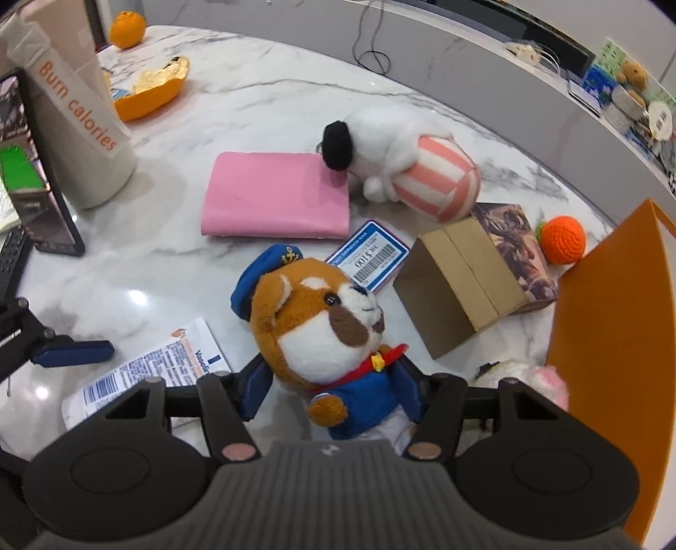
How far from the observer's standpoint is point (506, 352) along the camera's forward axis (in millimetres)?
193

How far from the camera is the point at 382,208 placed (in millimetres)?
237

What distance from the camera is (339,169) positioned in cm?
20.4

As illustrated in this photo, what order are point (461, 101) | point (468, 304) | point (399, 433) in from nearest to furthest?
point (468, 304) < point (399, 433) < point (461, 101)

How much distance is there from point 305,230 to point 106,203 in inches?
7.39

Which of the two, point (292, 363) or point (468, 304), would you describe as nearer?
point (292, 363)

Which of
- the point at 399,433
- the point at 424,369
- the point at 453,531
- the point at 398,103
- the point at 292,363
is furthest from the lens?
the point at 398,103

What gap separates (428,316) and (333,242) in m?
0.083

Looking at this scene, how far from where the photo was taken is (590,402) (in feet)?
0.404

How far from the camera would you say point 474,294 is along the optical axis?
14.6 centimetres

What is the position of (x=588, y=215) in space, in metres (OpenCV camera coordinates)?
(0.290, -0.081, 0.268)

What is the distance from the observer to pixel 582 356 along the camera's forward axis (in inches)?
5.92

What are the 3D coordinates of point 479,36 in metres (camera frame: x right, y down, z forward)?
(0.535, -0.925, 0.801)

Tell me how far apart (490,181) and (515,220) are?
0.073m

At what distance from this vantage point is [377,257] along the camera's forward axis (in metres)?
0.215

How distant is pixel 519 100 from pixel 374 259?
1.052m

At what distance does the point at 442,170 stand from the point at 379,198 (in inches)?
1.99

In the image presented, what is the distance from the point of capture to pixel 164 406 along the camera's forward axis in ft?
0.229

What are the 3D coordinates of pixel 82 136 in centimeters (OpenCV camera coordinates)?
(-18.3, -10.8, 15.4)

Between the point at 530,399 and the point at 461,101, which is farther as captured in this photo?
the point at 461,101

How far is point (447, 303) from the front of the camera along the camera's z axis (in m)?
0.154

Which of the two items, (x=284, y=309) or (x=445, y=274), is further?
(x=445, y=274)

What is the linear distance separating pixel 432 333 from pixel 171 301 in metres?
0.166
